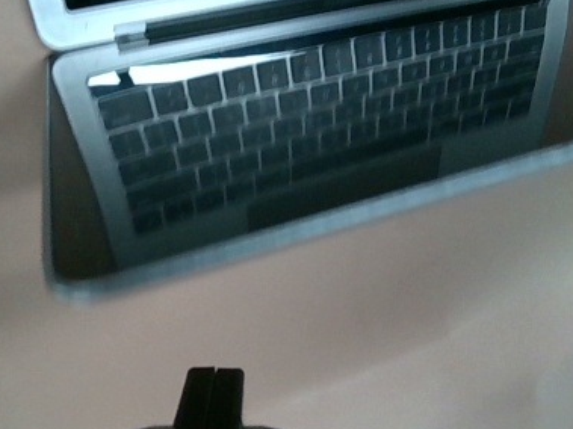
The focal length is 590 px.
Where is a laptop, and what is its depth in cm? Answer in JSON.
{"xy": [294, 8], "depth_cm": 30.3}
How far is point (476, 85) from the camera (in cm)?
17.7
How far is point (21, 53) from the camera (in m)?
0.274
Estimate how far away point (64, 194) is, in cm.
14.4
